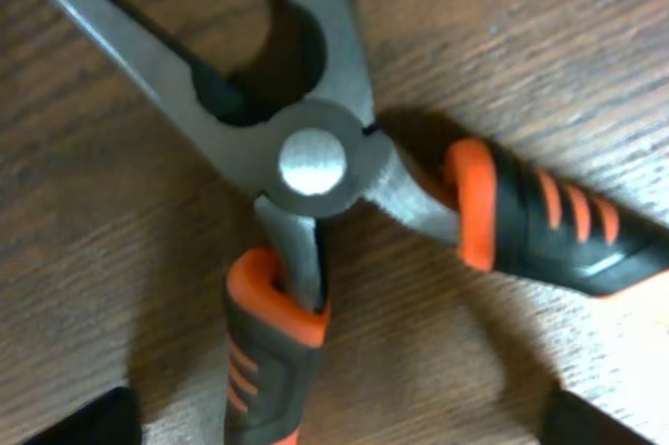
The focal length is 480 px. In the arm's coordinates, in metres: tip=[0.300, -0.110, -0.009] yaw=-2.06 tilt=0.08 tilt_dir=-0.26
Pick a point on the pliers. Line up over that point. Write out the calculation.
Pliers: at (306, 153)
Where the gripper would land: (339, 403)
Offset right in the image ≈ -0.004 m
Offset up in the image ≈ 0.053 m
Image right, in the arm's axes = (cos(yaw), sin(yaw)) = (cos(-2.06), sin(-2.06)) = (-0.470, -0.883)
Image up, in the arm's axes = (-sin(yaw), cos(yaw)) = (0.883, -0.470)
Move = offset right × image right + offset up × image up = -0.004 × (-0.470, -0.883) + 0.053 × (0.883, -0.470) = (0.049, -0.021) m
Target = tip + move = (0.300, -0.110) + (0.049, -0.021) = (0.349, -0.131) m
Distance to move = √(0.049² + (-0.021)²) = 0.053 m
Lined up before moving (within 0.02 m)? 0.053 ≥ 0.02, so no
